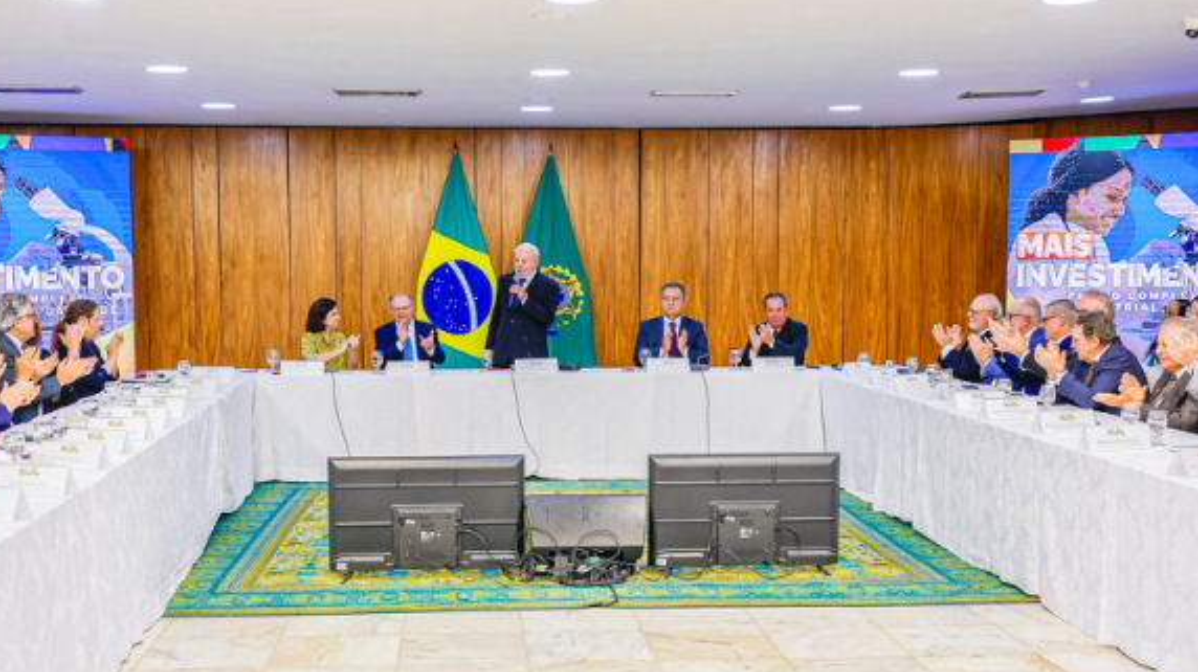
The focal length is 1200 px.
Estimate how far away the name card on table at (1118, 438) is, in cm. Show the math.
Opposite edges: (1084, 438), (1150, 435)
Real span ≈ 25.3 cm
Span in the image = sqrt((1150 - 1084)^2 + (438 - 435)^2) = 66 px
Distance from the camera = focal length * real span / span in the image = 1200 * 25.3 / 66 = 460.0 cm
